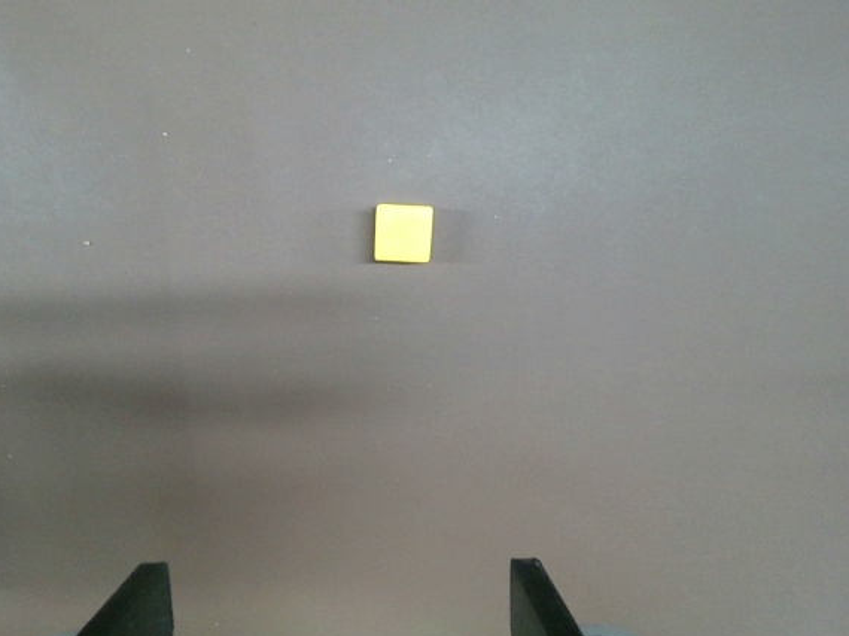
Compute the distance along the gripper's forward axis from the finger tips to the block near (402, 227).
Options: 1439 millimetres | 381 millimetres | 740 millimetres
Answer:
381 millimetres
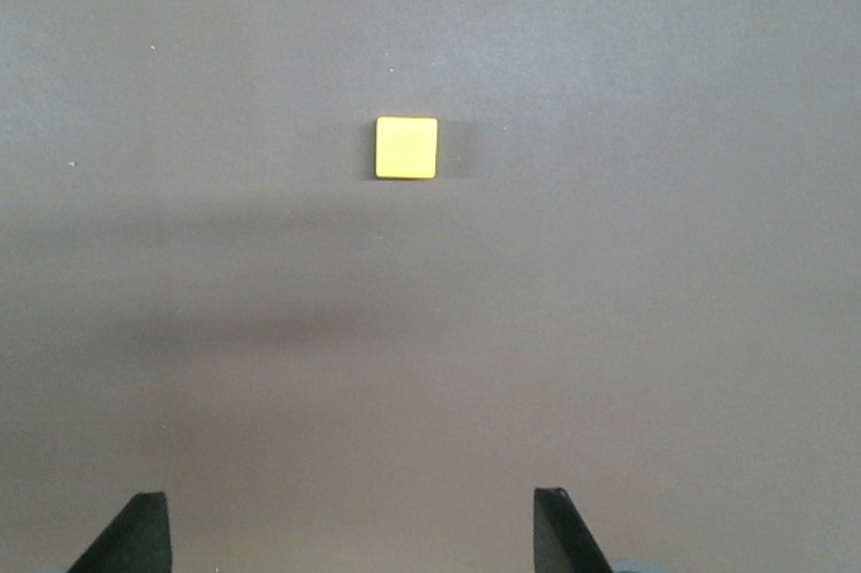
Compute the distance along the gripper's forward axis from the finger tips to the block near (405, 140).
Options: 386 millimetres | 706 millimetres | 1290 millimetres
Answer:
386 millimetres
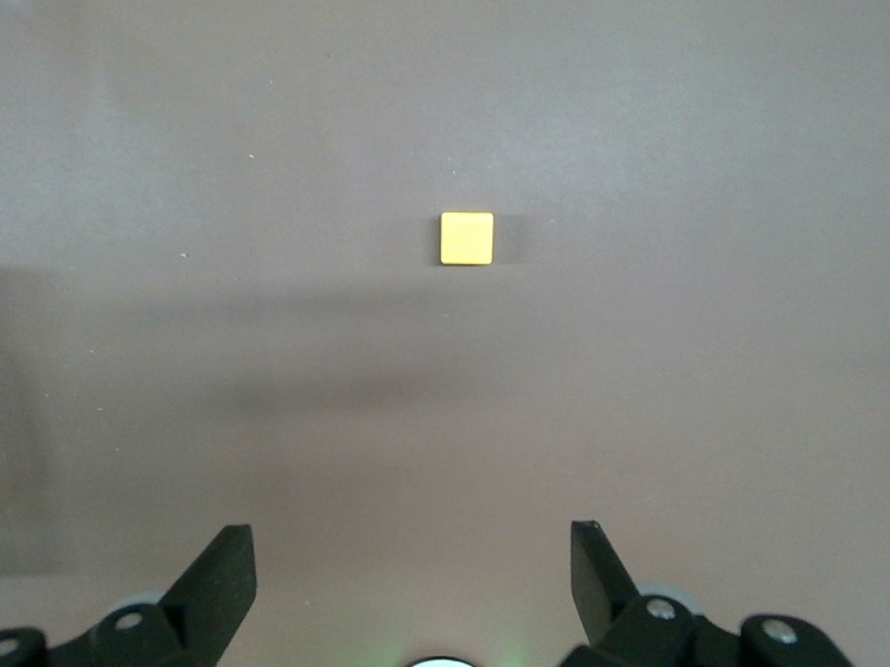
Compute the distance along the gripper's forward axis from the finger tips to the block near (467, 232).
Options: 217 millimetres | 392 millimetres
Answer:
392 millimetres
